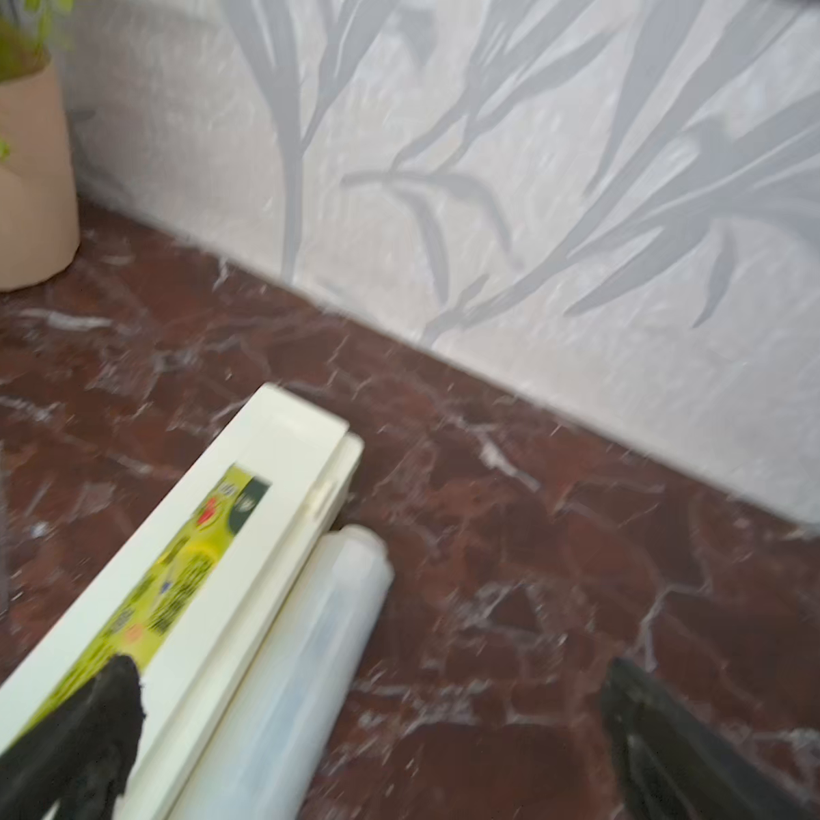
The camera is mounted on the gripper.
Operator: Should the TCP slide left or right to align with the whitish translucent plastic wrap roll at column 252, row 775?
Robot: left
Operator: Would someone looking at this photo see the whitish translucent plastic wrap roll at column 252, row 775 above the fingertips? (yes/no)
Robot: no
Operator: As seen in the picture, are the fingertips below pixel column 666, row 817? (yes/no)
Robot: no
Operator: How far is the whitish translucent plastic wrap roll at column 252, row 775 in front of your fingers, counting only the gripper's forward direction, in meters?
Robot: 0.072m
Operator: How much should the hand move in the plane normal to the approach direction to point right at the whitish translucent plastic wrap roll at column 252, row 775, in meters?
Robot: left 0.060m; down 0.176m
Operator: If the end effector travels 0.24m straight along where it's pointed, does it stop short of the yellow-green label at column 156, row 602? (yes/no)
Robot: no
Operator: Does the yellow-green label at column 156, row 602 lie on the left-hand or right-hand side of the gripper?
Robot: left
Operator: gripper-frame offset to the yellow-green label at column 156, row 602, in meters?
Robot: left 0.112m; down 0.104m; forward 0.111m
